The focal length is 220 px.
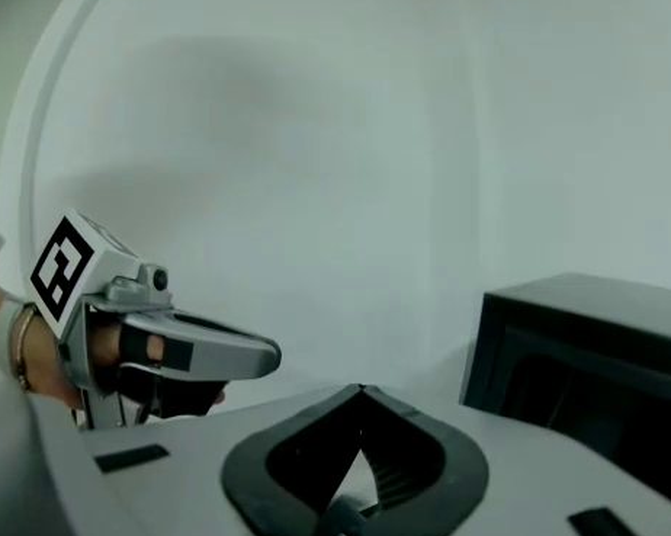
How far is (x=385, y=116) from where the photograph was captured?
1.567 feet

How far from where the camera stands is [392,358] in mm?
553

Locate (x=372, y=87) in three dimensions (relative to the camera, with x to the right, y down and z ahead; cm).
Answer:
(7.9, -45.0, 45.7)

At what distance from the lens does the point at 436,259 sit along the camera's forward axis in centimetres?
52.9

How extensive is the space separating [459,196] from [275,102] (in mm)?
454

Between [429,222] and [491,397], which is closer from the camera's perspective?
[491,397]

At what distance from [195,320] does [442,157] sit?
1.970 ft

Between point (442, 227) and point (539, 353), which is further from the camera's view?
point (442, 227)

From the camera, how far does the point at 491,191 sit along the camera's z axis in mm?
408

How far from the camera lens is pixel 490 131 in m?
0.39

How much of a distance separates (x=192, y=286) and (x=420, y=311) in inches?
21.44

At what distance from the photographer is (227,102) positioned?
353 millimetres

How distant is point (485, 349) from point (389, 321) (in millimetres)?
402

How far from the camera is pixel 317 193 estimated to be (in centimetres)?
44.2

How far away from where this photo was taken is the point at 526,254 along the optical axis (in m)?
0.36

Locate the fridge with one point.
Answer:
(642,352)

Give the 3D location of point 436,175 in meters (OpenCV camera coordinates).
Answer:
(0.258, -0.248, 0.513)

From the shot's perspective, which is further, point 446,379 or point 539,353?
point 446,379
